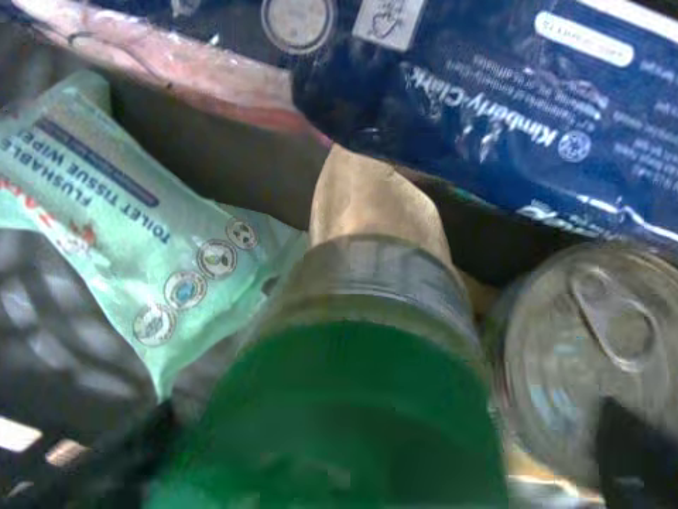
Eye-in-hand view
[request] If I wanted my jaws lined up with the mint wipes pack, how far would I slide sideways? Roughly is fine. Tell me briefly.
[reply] Maybe 4 inches left.
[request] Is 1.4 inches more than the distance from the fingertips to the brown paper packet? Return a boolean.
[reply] False
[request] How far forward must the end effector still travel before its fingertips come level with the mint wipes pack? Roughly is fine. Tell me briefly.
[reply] Approximately 3 inches.
